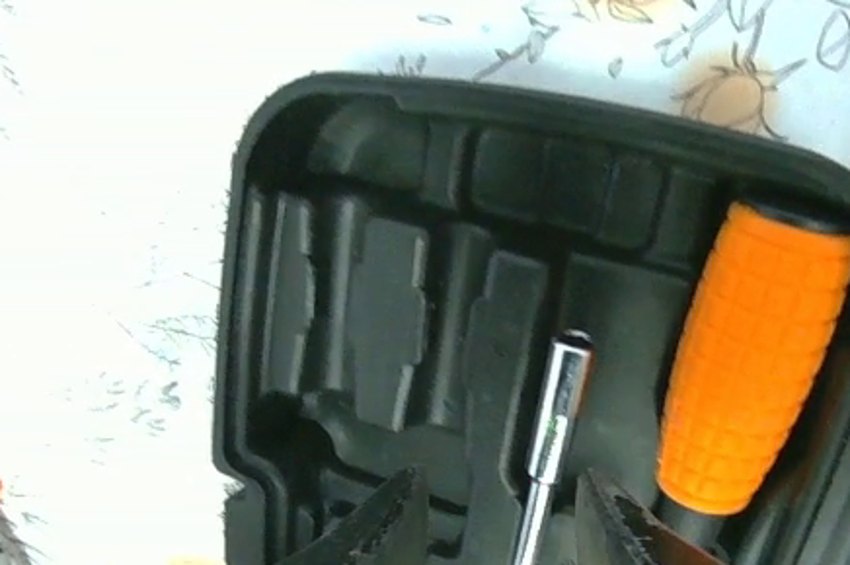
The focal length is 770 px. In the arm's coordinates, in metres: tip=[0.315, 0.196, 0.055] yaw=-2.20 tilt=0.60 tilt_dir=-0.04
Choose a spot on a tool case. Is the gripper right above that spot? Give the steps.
Tool case: at (425, 226)
Spot straight below the gripper: (535, 443)
Offset right in the picture ≈ -0.026 m
Offset up in the picture ≈ 0.046 m
Picture right, in the arm's axes = (cos(yaw), sin(yaw)) = (cos(-2.20), sin(-2.20)) = (-0.589, -0.808)
Picture up, in the arm's axes = (-sin(yaw), cos(yaw)) = (0.808, -0.589)
Move = offset right · picture right + offset up · picture up = -0.026 · (-0.589, -0.808) + 0.046 · (0.808, -0.589) = (0.052, -0.006) m
New position = tip + move = (0.315, 0.196) + (0.052, -0.006) = (0.367, 0.190) m
Length of the move = √(0.052² + (-0.006)²) = 0.052 m
Lined up (within 0.02 m)? 0.052 ≥ 0.02, so no
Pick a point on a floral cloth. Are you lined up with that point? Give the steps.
Floral cloth: at (75, 65)
Spot straight below the gripper: (535, 443)
Offset right in the picture ≈ -0.147 m
Offset up in the picture ≈ 0.080 m
Picture right, in the arm's axes = (cos(yaw), sin(yaw)) = (cos(-2.20), sin(-2.20)) = (-0.589, -0.808)
Picture up, in the arm's axes = (-sin(yaw), cos(yaw)) = (0.808, -0.589)
Move = offset right · picture right + offset up · picture up = -0.147 · (-0.589, -0.808) + 0.080 · (0.808, -0.589) = (0.151, 0.072) m
New position = tip + move = (0.315, 0.196) + (0.151, 0.072) = (0.466, 0.268) m
Length of the move = √(0.151² + 0.072²) = 0.167 m
Lined up (within 0.02 m)? 0.167 ≥ 0.02, so no
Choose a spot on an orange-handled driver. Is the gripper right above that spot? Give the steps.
Orange-handled driver: at (772, 289)
Spot straight below the gripper: (535, 443)
Offset right in the picture ≈ 0.044 m
Offset up in the picture ≈ 0.040 m
Picture right, in the arm's axes = (cos(yaw), sin(yaw)) = (cos(-2.20), sin(-2.20)) = (-0.589, -0.808)
Picture up, in the arm's axes = (-sin(yaw), cos(yaw)) = (0.808, -0.589)
Move = offset right · picture right + offset up · picture up = 0.044 · (-0.589, -0.808) + 0.040 · (0.808, -0.589) = (0.006, -0.059) m
New position = tip + move = (0.315, 0.196) + (0.006, -0.059) = (0.321, 0.137) m
Length of the move = √(0.006² + (-0.059)²) = 0.059 m
Lined up (within 0.02 m)? 0.059 ≥ 0.02, so no
